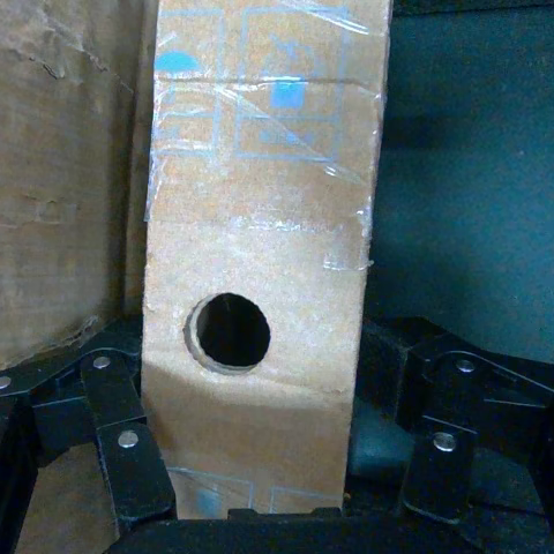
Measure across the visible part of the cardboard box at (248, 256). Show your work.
True span ≈ 5.3 cm
Edge pixels: (145, 251), (370, 263)
Apparent span = sqrt((370 - 145)^2 + (263 - 251)^2) = 225 px
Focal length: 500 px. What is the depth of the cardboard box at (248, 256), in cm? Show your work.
Distance = focal length * true span / apparent span = 500 * 5.3 / 225 = 11.8 cm
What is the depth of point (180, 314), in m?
0.122
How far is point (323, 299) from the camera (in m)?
0.114
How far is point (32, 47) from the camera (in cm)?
11.4
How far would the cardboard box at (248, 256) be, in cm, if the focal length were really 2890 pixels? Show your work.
Distance = focal length * true span / apparent span = 2890 * 5.3 / 225 = 68.1 cm
